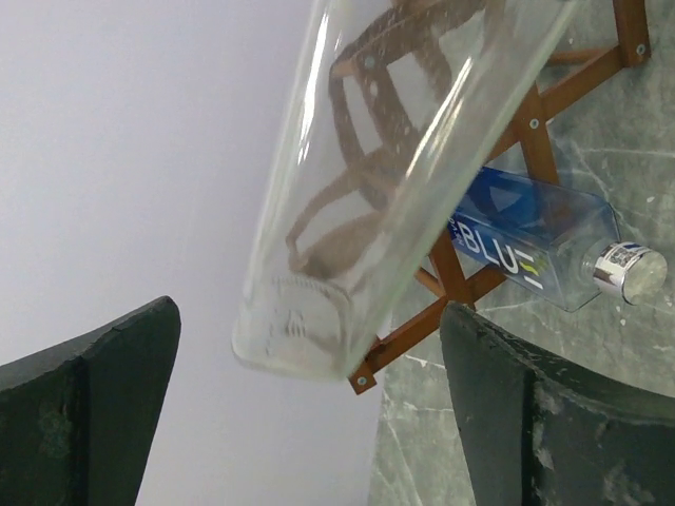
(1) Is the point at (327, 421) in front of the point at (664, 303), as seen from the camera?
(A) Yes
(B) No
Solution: B
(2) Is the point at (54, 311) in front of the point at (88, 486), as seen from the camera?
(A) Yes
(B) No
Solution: B
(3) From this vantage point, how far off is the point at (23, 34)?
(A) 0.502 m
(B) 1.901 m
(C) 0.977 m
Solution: A
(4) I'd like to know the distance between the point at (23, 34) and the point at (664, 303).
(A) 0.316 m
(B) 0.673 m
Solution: B
